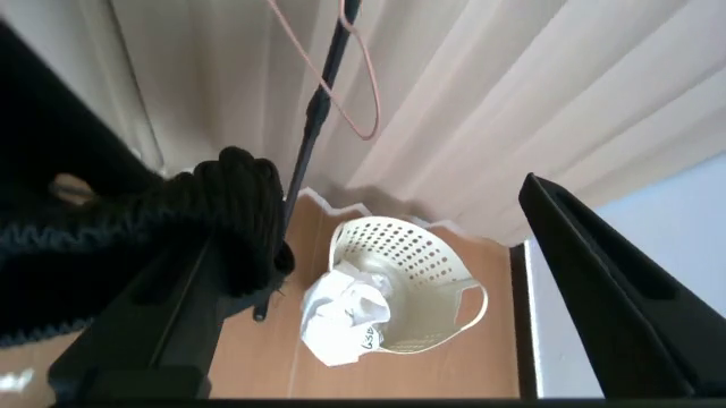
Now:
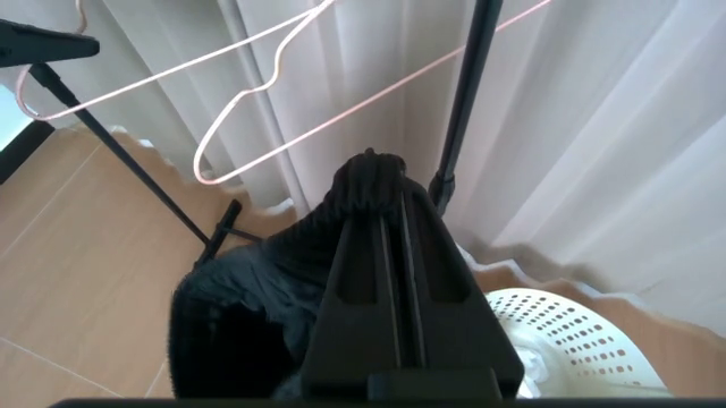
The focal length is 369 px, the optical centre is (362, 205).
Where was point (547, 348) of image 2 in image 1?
[392, 270]
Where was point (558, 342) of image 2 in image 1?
[400, 263]
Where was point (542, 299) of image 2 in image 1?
[389, 226]
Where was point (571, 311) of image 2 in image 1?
[410, 233]
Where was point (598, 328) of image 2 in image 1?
[429, 243]
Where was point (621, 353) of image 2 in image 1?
[444, 259]
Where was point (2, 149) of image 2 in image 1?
out of view
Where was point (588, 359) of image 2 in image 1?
[421, 272]
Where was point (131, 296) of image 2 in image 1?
out of view
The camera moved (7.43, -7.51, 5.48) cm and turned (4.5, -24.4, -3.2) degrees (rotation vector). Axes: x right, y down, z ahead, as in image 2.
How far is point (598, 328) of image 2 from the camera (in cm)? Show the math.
Match in image 1: (429, 243)
Lens distortion: small
Without the rotation = (429, 243) rotated by (-4.5, 24.4, 3.2) degrees = (616, 293)
Disparity in y = 293 − 328 = -35 px
Pixels from centre = 293 − 205 = 88 px
Depth = (focal length × move down − pixels from centre × move ahead) ÷ disparity = (369 × (-7.51) − 88 × 5.48) ÷ (-35) = (-2771.19 − 482.24) ÷ (-35) = -3253.43 ÷ (-35) = 93.0 cm
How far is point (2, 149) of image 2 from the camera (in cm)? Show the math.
Match in image 1: out of view, so can't triangulate
Estimated depth ≈ 152.2 cm
